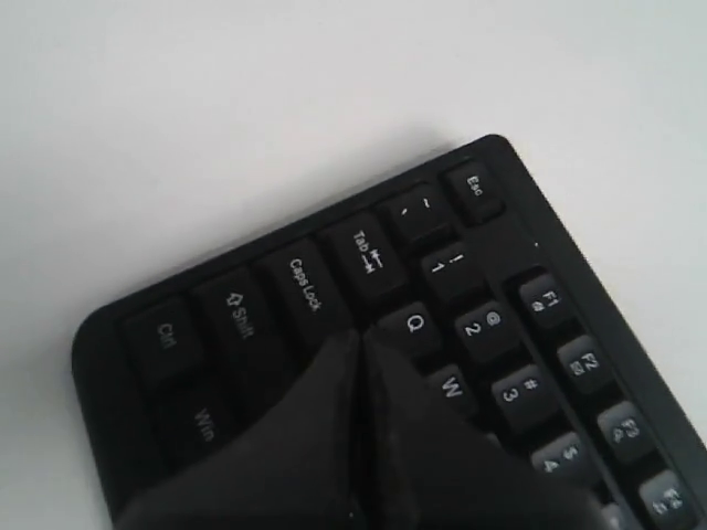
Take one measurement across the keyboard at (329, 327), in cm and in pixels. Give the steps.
True size ≈ 14.9 cm
Endpoints: (83, 322), (632, 334)
Apparent size = √((632 - 83)² + (334 - 322)²) = 549 px
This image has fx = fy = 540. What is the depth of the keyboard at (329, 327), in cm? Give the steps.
Depth = focal length × true size / apparent size = 540 × 14.9 / 549 = 14.7 cm
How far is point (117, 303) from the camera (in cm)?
14.7
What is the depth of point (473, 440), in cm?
7.2
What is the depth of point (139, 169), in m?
0.17
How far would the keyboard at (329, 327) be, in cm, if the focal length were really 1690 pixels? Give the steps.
Depth = focal length × true size / apparent size = 1690 × 14.9 / 549 = 45.9 cm
